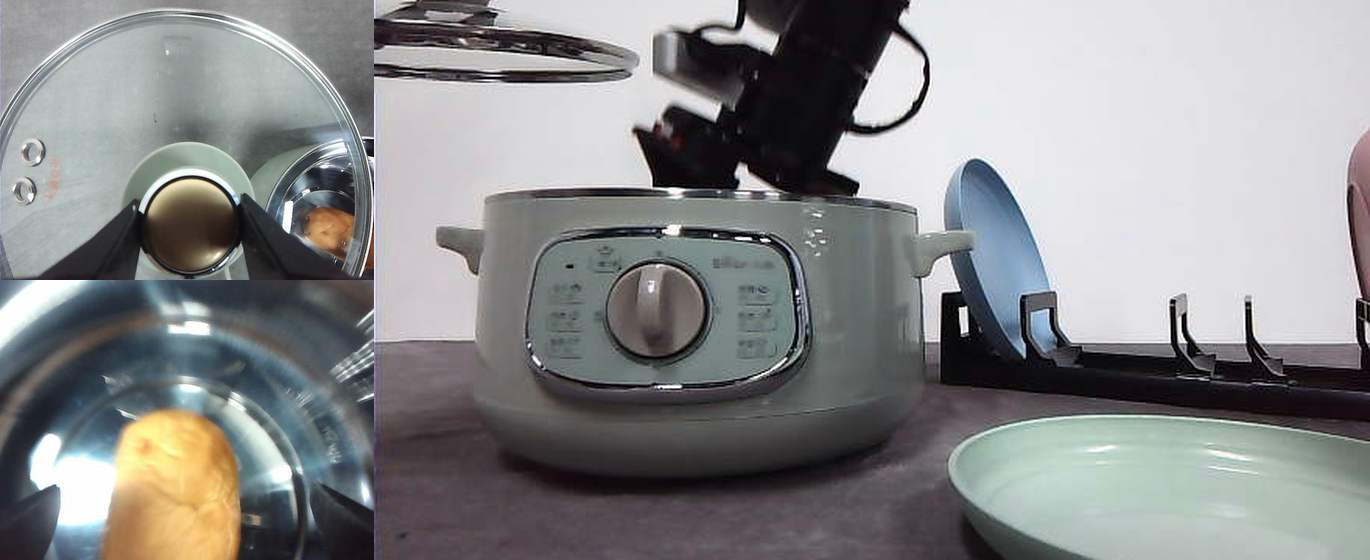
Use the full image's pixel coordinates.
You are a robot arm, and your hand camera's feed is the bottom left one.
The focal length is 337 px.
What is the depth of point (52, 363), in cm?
15.0
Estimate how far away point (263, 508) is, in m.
0.170
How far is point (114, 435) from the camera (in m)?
0.174
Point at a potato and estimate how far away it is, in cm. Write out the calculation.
Position in the image: (173, 507)
Endpoints: (112, 500), (239, 500)
Apparent size = 239 - 112 = 127 px
Actual size ≈ 4.3 cm
Distance = focal length * actual size / apparent size = 337 * 4.3 / 127 = 11.4 cm
